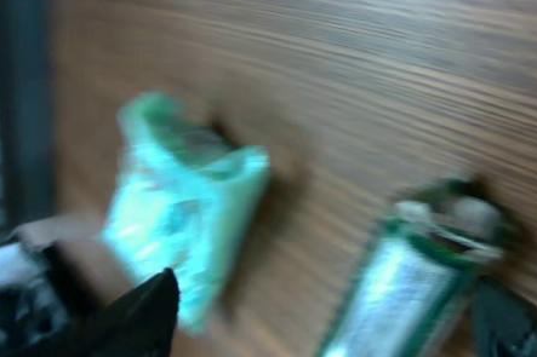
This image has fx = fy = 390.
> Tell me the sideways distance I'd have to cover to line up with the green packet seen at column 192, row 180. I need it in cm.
Left by 5.4 cm.
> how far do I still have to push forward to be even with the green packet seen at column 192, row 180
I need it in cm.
About 6.6 cm.
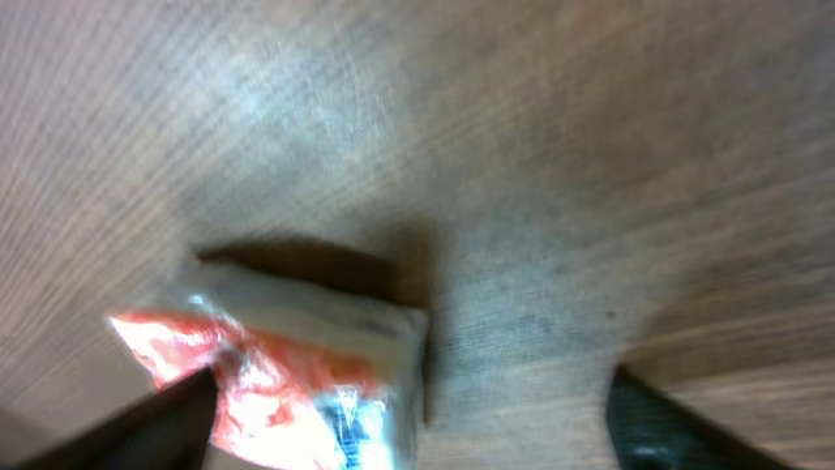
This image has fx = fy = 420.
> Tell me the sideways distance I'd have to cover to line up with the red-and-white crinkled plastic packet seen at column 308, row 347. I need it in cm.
Left by 2.3 cm.
